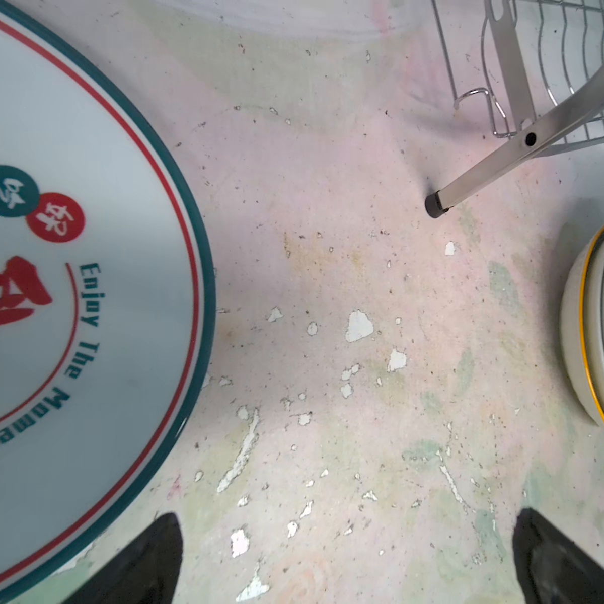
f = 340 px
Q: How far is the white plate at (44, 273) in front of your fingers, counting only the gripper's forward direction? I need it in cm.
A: 6.3
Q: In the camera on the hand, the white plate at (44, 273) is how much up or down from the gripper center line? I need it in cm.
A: up 4.5
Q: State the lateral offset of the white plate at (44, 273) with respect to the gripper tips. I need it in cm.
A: left 11.7
